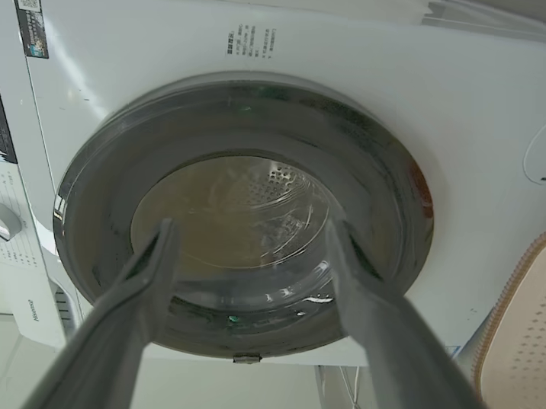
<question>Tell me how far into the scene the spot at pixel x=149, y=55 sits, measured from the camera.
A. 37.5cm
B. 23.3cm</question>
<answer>A</answer>
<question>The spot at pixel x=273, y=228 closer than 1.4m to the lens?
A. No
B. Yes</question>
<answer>B</answer>
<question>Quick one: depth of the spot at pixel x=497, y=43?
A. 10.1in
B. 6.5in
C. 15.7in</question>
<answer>C</answer>
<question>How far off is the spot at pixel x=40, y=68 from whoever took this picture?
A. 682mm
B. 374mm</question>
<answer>B</answer>
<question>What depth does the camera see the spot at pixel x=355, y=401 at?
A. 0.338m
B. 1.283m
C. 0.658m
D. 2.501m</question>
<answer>B</answer>
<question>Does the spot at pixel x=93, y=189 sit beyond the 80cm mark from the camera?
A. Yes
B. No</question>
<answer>B</answer>
